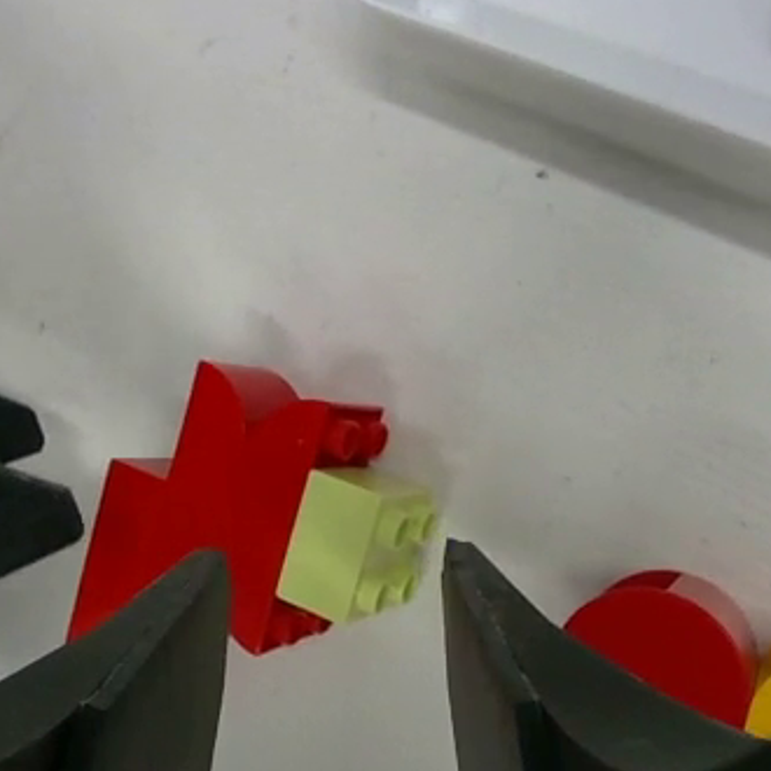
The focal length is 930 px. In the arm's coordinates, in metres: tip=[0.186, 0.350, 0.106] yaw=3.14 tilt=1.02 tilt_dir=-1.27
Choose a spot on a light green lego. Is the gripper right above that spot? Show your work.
Light green lego: pixel (358, 538)
Going straight down, the gripper lands at: (499, 546)
Offset right in the picture: about -0.022 m
Offset up in the picture: about 0.003 m
Picture right, in the arm's axes = (cos(yaw), sin(yaw)) = (cos(3.14), sin(3.14)) = (-1.000, 0.002)
Picture up, in the arm's axes = (-sin(yaw), cos(yaw)) = (-0.002, -1.000)
Move = offset right * picture right + offset up * picture up = -0.022 * (-1.000, 0.002) + 0.003 * (-0.002, -1.000) = (0.022, -0.003) m
Target = tip + move = (0.186, 0.350) + (0.022, -0.003) = (0.208, 0.347) m
Distance to move = sqrt(0.022^2 + (-0.003)^2) = 0.022 m
Lined up (within 0.02 m)? 0.022 >= 0.02, so no
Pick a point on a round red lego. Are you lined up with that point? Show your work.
Round red lego: pixel (664, 646)
Going straight down, the gripper lands at: (499, 546)
Offset right in the picture: about 0.043 m
Offset up in the picture: about -0.018 m
Picture right, in the arm's axes = (cos(yaw), sin(yaw)) = (cos(3.14), sin(3.14)) = (-1.000, 0.002)
Picture up, in the arm's axes = (-sin(yaw), cos(yaw)) = (-0.002, -1.000)
Move = offset right * picture right + offset up * picture up = 0.043 * (-1.000, 0.002) + (-0.018) * (-0.002, -1.000) = (-0.043, 0.018) m
Target = tip + move = (0.186, 0.350) + (-0.043, 0.018) = (0.143, 0.368) m
Distance to move = sqrt((-0.043)^2 + 0.018^2) = 0.047 m
Lined up (within 0.02 m)? 0.047 >= 0.02, so no
